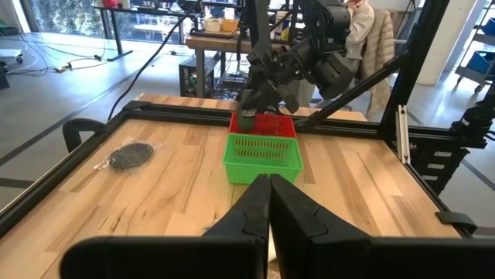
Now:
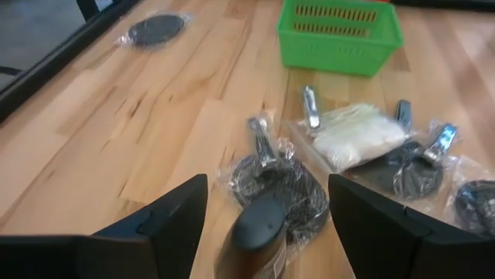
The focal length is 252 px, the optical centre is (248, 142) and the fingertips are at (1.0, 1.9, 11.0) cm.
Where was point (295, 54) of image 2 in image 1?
[236, 176]
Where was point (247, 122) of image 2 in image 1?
[203, 230]
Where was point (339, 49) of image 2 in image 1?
[265, 172]
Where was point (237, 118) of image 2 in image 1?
[196, 228]
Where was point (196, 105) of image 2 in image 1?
[165, 219]
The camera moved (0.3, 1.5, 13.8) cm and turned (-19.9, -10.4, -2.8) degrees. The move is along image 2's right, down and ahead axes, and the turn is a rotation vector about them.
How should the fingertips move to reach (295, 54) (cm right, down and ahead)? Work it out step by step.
Same point in image 1: (236, 176)
Lens distortion: small
With the camera's turn undone = (236, 176) rotated by (19.9, 10.4, 2.8) degrees = (283, 88)
Parallax in y = 88 − 54 = 34 px
Pixels from centre = 88 − 142 = -54 px
Depth = (focal length × move down − pixels from centre × move ahead) / parallax = (252 × 1.5 − (-54) × 13.8) / 34 = (378 − (-745.2)) / 34 = 1123.2 / 34 = 33.0 cm
Right of the camera = (x − centre x) × depth / focal length = (295 − 248) × 33.0 / 252 = 6.2 cm
Down from the camera = (y − centre y) × depth / focal length = (54 − 142) × 33.0 / 252 = -11.5 cm
From the fingertips = (right, down, depth) − fingertips = (6.2, -11.5, 33.0) − (1.0, 1.9, 11.0) = (5.2, -13.4, 22.0) cm
Would closing now pinch that exact spot? no
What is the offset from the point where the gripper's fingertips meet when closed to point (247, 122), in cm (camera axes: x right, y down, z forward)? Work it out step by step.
Same point in image 1: (203, 230)
Lens distortion: small
With the camera's turn undone = (203, 230) rotated by (19.9, 10.4, 2.8) degrees = (249, 137)
Parallax in y = 137 − 122 = 15 px
Pixels from centre = 137 − 142 = -5 px
Depth = (focal length × move down − pixels from centre × move ahead) / parallax = (252 × 1.5 − (-5) × 13.8) / 15 = (378 − (-69)) / 15 = 447 / 15 = 29.8 cm
Right of the camera = (x − centre x) × depth / focal length = (247 − 248) × 29.8 / 252 = -0.1 cm
Down from the camera = (y − centre y) × depth / focal length = (122 − 142) × 29.8 / 252 = -2.4 cm
From the fingertips = (right, down, depth) − fingertips = (-0.1, -2.4, 29.8) − (1.0, 1.9, 11.0) = (-1.1, -4.3, 18.8) cm
Would closing now pinch that exact spot? no
